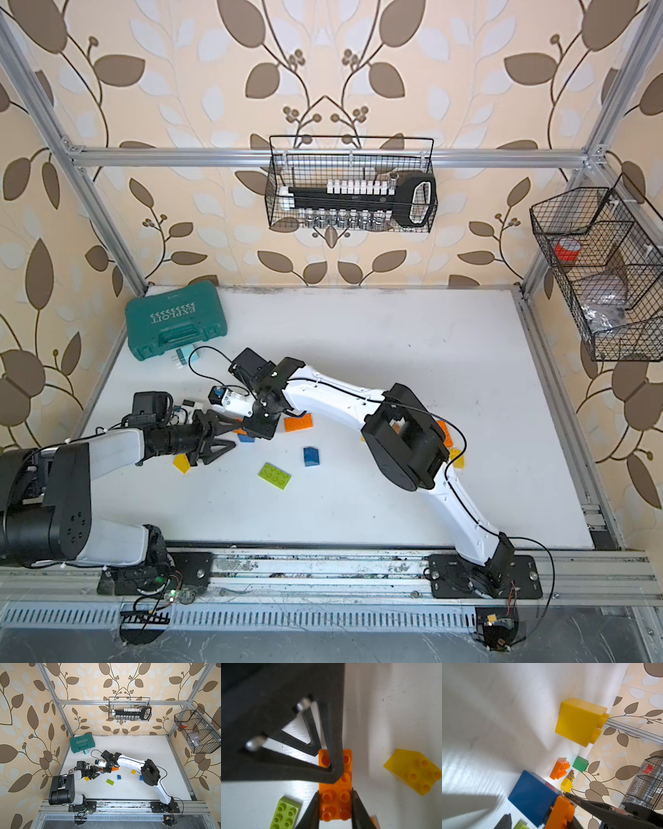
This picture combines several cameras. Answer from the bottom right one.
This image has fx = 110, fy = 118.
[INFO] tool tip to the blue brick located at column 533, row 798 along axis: 11 mm.
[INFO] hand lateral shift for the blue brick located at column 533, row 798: Left 5 mm.
